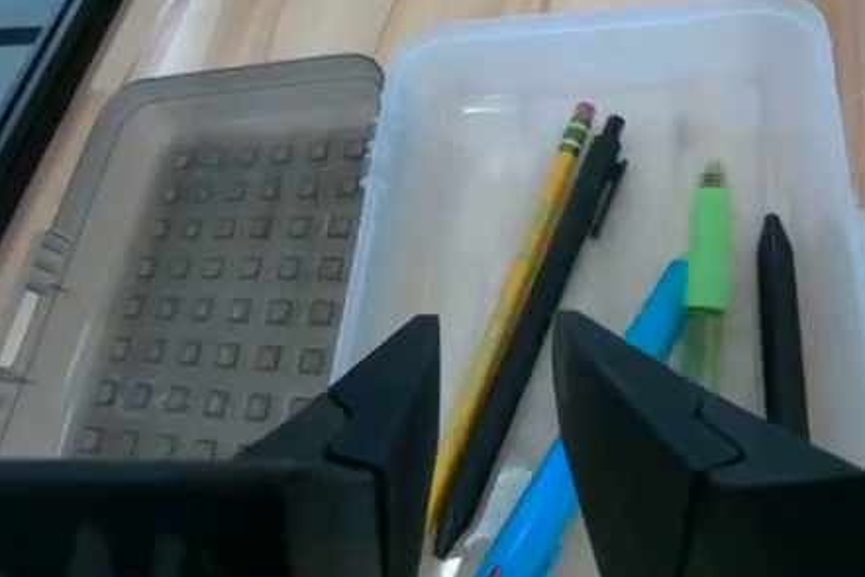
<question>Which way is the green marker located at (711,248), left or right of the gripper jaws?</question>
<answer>right</answer>
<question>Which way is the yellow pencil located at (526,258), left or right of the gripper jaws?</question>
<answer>right</answer>
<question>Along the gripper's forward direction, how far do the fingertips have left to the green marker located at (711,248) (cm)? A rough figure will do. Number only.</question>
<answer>7</answer>
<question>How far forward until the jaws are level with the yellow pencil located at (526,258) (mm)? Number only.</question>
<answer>88</answer>
